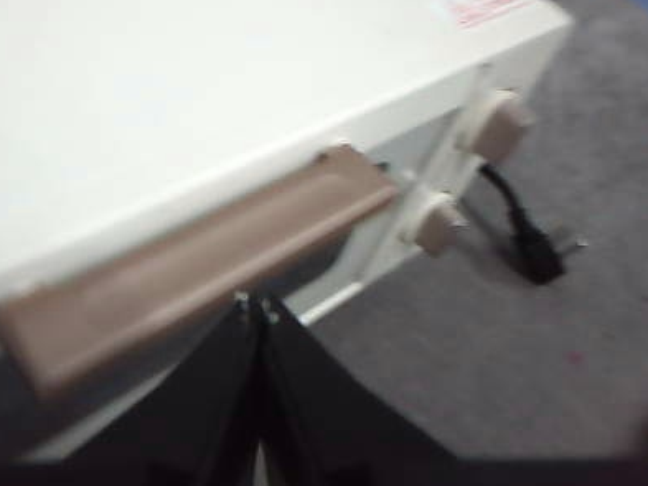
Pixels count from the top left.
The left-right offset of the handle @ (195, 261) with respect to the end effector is 0.8 inches to the left.
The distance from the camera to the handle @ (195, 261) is 8.6 inches.
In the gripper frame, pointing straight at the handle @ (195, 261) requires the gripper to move down.
